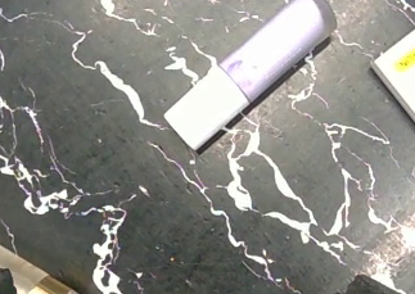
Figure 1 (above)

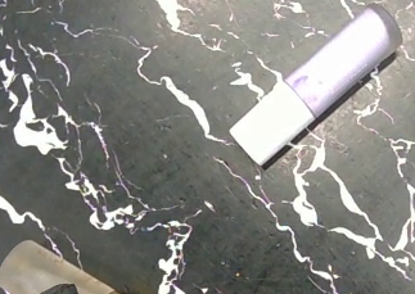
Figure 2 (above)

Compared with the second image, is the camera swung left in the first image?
No
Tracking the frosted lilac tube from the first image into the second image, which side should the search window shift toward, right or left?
Right
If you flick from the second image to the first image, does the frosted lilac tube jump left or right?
Left
